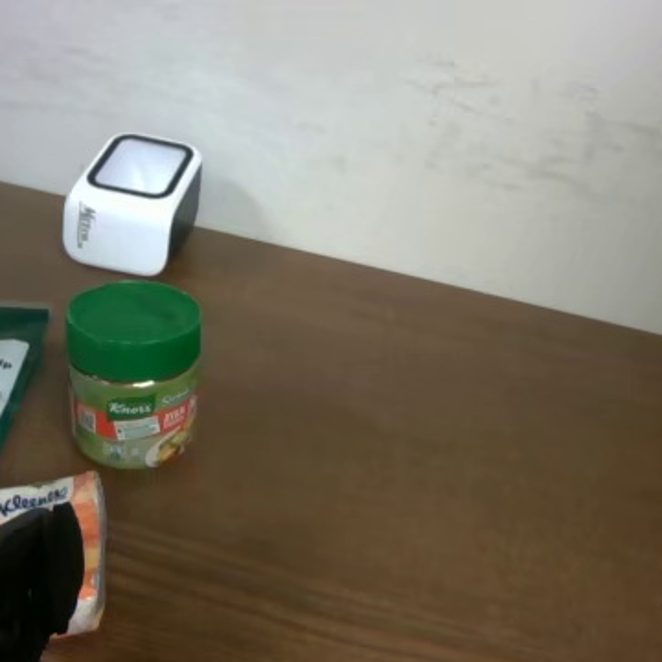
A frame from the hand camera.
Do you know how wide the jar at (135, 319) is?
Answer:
6.2 centimetres
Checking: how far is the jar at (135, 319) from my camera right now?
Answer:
30.3 centimetres
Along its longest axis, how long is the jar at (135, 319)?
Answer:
10.0 centimetres
